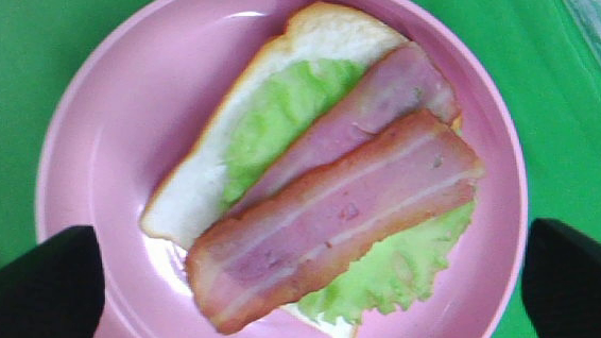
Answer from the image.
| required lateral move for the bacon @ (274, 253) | left |
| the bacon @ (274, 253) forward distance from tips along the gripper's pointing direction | 8 centimetres |
